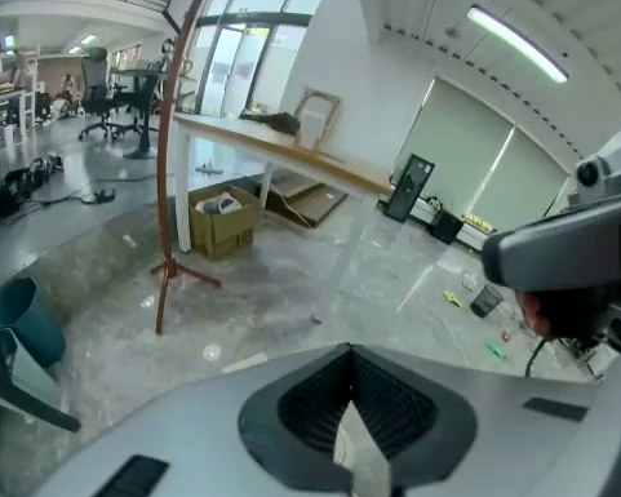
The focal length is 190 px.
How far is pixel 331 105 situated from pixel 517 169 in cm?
370.2

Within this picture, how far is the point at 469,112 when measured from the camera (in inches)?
88.74

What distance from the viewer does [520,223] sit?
8.321ft

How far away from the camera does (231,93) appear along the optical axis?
3804 millimetres

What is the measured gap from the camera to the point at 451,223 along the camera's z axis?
271.2 centimetres

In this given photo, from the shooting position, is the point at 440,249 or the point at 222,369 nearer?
the point at 222,369

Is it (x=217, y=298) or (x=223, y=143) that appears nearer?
(x=223, y=143)

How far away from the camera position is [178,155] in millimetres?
857

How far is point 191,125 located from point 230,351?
998 millimetres

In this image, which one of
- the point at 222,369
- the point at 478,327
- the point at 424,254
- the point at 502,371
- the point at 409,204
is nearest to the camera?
the point at 222,369

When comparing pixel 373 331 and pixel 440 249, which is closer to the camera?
pixel 373 331

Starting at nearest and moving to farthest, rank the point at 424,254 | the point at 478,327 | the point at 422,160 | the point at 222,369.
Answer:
the point at 222,369 → the point at 478,327 → the point at 424,254 → the point at 422,160

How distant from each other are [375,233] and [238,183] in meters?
1.592

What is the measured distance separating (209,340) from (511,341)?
7.946 feet

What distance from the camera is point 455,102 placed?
7.506 ft

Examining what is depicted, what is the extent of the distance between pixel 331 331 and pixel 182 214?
1.045 m

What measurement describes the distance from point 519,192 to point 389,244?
3.230 m

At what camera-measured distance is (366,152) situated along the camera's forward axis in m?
3.206

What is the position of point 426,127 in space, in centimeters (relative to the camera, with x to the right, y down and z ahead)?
(194.4, -216.4, 267.6)

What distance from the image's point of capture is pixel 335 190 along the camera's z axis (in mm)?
2892

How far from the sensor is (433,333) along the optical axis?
112.1 cm

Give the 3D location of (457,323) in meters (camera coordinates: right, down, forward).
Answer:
(1.181, 0.632, 1.251)

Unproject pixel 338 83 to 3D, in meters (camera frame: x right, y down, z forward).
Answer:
(0.381, -2.927, 2.810)
